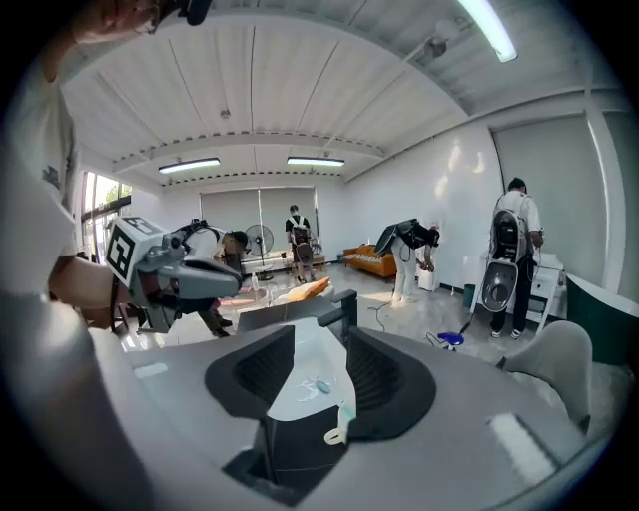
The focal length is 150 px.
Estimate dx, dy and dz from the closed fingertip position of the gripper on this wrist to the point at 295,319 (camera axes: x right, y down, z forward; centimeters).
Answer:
(-11.4, 25.7, 55.4)

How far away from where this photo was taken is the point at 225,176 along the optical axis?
3399mm

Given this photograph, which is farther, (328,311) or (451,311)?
(451,311)

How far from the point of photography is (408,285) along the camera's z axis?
191.3 centimetres

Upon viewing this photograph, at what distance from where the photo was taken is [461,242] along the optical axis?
1.81m

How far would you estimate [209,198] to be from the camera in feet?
11.48

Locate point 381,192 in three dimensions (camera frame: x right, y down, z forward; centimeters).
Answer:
(141.8, -142.6, 324.6)

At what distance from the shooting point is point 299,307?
30.09 inches

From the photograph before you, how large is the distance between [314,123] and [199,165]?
79.18 inches

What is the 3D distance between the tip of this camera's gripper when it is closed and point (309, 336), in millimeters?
594

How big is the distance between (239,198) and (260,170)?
38.63 inches

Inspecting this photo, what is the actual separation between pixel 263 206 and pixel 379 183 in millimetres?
3137

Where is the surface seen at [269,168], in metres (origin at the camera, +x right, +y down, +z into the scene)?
(-1.322, -2.158, 3.424)

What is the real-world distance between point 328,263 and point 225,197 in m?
3.61

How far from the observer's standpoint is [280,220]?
4.21m

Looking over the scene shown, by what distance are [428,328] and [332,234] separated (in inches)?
141.64

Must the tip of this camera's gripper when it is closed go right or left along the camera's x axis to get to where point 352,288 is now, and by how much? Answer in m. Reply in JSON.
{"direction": "right", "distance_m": 0.597}

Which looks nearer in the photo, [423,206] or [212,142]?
[212,142]

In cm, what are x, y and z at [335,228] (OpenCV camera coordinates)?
(45.4, -76.9, 456.8)

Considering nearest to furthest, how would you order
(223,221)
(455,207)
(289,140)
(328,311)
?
(328,311), (455,207), (289,140), (223,221)

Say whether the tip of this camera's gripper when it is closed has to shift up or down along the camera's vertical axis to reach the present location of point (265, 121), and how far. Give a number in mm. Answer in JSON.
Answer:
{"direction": "up", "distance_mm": 1941}

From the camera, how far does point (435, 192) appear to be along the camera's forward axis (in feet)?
6.79

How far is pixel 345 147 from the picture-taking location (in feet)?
7.97

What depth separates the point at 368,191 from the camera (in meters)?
3.64

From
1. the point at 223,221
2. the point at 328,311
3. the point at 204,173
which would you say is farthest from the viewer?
the point at 223,221

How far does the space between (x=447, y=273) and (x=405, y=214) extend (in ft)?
4.53
